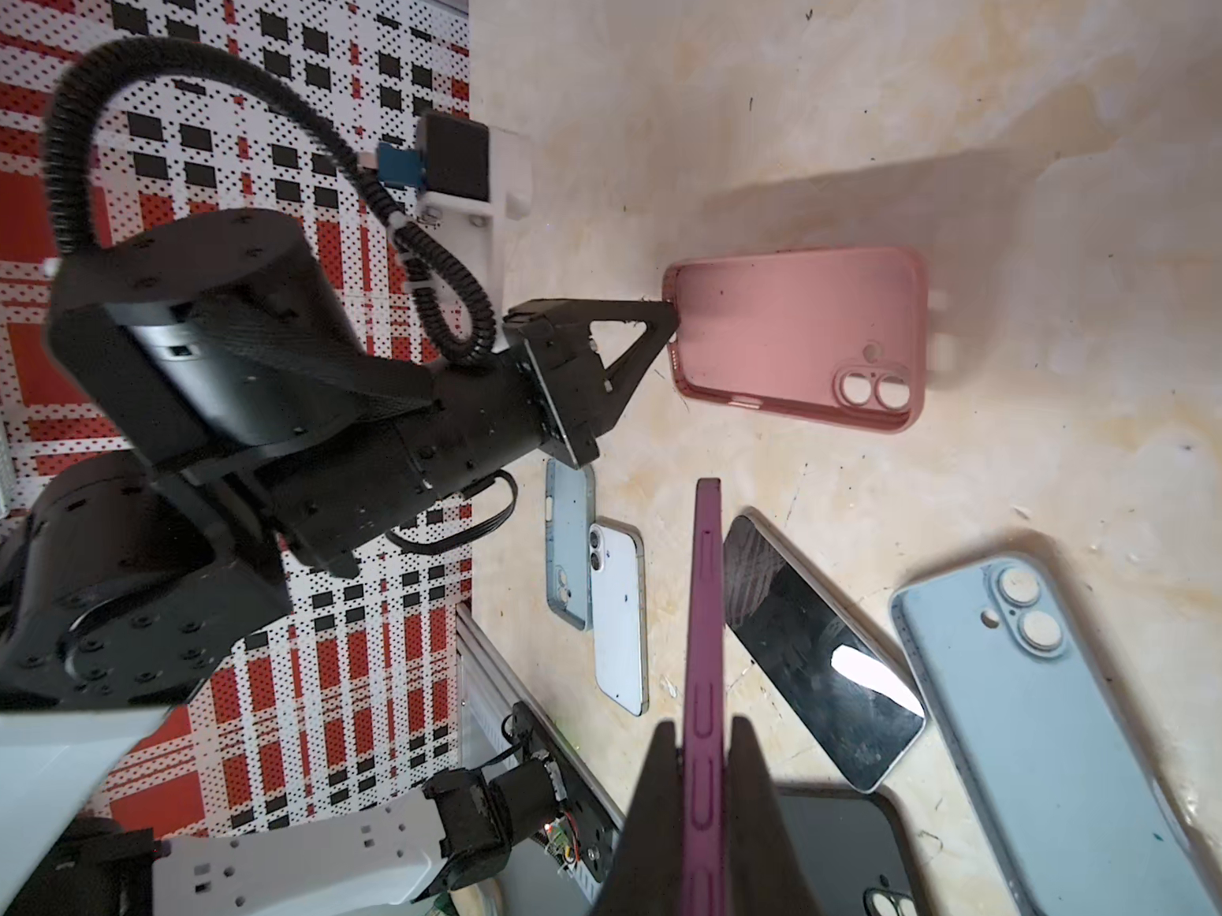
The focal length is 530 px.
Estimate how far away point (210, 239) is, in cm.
16.9
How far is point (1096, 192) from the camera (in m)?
0.194
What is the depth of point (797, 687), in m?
0.310
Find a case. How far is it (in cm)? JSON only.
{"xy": [805, 328], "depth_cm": 25.6}
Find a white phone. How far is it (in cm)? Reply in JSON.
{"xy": [616, 554], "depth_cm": 44.1}
